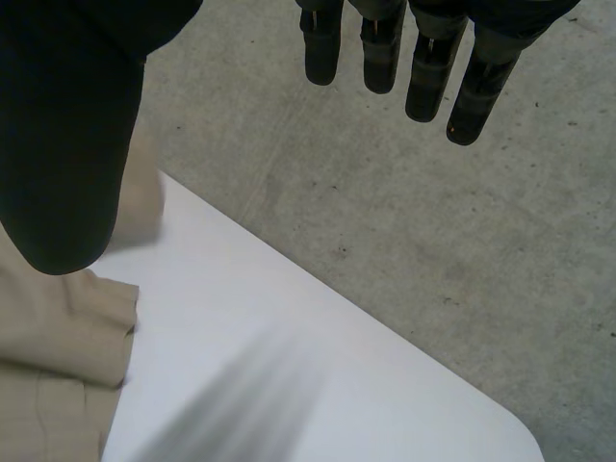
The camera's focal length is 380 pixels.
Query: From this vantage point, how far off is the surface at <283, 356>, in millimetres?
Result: approximately 471 millimetres
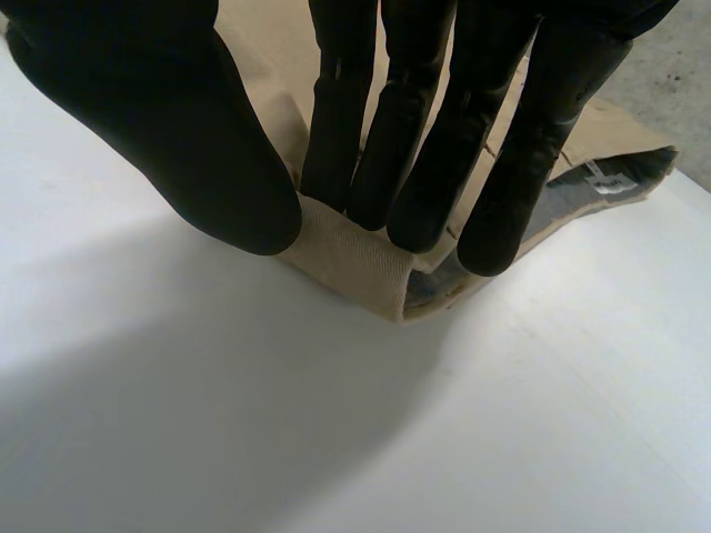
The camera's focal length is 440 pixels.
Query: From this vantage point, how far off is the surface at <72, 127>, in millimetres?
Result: approximately 143 millimetres
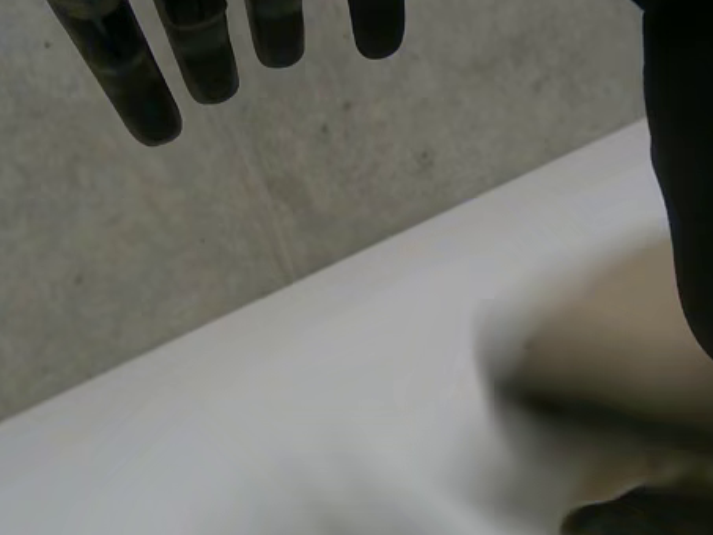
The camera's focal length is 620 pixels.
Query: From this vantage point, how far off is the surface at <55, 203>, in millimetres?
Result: approximately 633 millimetres
